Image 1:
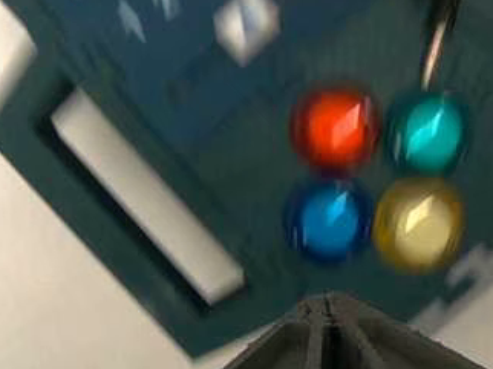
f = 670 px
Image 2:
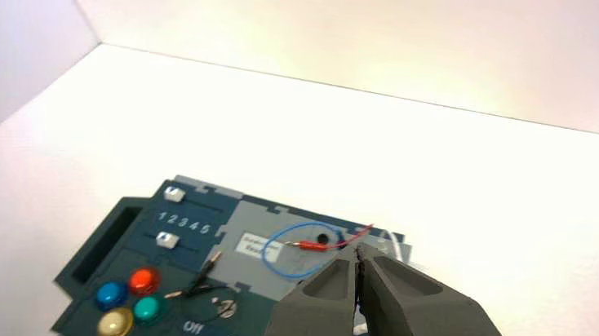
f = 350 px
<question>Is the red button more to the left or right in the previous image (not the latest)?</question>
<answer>right</answer>
